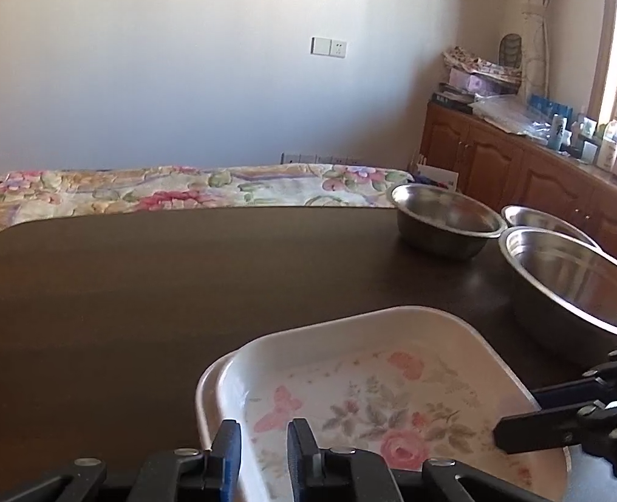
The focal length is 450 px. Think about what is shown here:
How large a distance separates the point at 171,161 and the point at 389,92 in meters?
1.141

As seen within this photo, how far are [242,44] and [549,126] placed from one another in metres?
1.380

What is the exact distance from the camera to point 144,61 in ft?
5.952

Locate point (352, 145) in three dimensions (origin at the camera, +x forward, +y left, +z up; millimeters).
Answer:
(2303, -231, 548)

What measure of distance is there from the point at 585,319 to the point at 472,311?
0.352ft

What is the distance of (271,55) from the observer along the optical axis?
6.503ft

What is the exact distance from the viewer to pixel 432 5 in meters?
2.047

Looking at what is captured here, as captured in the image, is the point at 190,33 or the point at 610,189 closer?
the point at 610,189

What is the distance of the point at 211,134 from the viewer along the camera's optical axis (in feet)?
6.781

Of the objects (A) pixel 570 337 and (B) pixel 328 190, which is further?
(B) pixel 328 190

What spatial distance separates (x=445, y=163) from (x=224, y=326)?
2.112 meters

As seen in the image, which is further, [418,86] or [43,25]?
[418,86]

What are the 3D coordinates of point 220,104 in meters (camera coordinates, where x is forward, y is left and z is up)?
(2.018, 0.395, 0.692)

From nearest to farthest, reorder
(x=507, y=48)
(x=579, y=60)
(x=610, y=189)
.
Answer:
(x=610, y=189) < (x=579, y=60) < (x=507, y=48)

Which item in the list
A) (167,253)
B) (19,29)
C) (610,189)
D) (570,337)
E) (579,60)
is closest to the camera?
(570,337)

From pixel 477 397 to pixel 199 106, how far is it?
203.0cm

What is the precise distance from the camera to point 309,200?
51.74 inches

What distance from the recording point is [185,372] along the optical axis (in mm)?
255

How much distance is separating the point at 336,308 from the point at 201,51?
1.878 meters

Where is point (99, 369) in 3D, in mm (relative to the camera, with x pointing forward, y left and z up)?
(245, 125, -68)

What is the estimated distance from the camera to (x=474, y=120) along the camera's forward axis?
1954 mm

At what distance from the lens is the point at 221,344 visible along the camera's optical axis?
283mm

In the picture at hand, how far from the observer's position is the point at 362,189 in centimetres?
141.6
